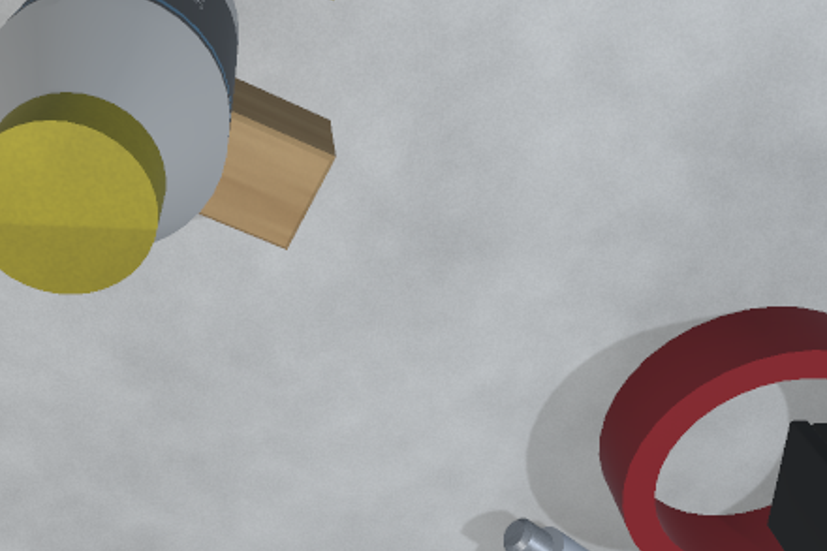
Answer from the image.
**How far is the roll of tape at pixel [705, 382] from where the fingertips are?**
8.3 inches

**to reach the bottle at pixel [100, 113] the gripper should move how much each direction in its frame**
Left 1.3 inches, up 0.8 inches, forward 2.5 inches

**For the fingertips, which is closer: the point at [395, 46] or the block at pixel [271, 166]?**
The block at pixel [271, 166]

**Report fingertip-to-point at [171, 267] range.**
7.3 inches

